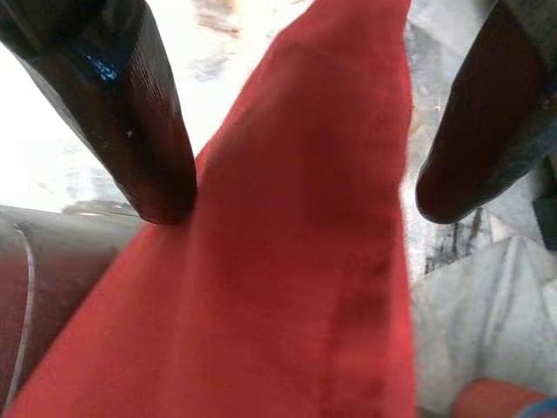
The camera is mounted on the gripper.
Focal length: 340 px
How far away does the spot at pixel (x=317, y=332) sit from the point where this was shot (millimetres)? 71 millimetres from the camera.
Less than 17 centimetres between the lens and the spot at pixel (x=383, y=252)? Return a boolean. True
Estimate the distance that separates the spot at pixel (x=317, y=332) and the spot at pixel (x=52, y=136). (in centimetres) ~66.8 centimetres
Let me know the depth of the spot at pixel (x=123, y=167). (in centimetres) About 6.6 centimetres.
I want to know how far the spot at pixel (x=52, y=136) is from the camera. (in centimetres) Approximately 58.4 centimetres.
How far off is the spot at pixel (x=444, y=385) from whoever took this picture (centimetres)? Approximately 74.7 centimetres.
